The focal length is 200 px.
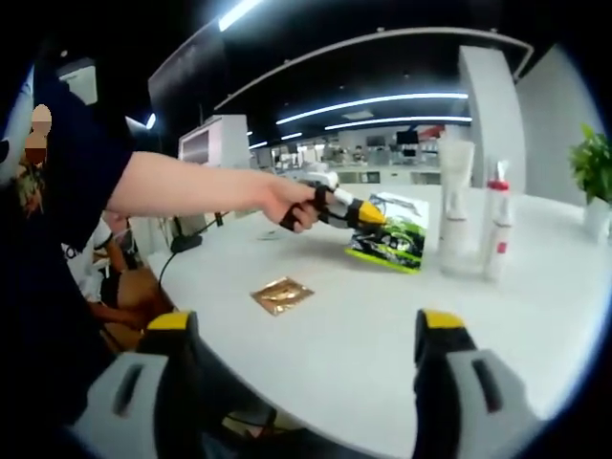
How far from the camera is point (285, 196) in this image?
0.336 m

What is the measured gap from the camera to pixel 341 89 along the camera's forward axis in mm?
3428

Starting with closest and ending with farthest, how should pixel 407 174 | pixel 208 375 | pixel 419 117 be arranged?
pixel 208 375 → pixel 407 174 → pixel 419 117

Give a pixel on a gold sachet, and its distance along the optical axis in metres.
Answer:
[282, 295], 0.253 metres

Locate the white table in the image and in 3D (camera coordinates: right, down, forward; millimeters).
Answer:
(363,335), at (57, 106, 170)

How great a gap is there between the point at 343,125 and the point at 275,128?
5.693 ft

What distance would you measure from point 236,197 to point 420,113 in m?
5.184

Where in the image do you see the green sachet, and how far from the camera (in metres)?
[395,240], 0.287 metres

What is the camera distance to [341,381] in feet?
0.410

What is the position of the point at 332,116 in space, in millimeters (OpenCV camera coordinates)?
(654, -2696, 4325)

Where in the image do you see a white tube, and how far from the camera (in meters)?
(453, 205), 0.200 meters

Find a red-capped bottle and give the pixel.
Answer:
(494, 230)

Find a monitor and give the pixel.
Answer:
(207,142)

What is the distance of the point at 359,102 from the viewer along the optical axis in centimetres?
384.6

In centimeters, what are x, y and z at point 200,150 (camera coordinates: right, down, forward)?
(-46.7, -34.0, 75.9)

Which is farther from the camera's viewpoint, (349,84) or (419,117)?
(419,117)

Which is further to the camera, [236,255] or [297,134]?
[297,134]

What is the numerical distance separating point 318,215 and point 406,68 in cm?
381.7

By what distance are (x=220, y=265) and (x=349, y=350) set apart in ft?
0.957

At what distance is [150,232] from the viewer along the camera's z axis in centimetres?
138.0

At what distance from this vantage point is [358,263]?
0.306 metres

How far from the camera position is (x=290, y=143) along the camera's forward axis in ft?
15.860

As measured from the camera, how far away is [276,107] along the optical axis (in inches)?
167.52
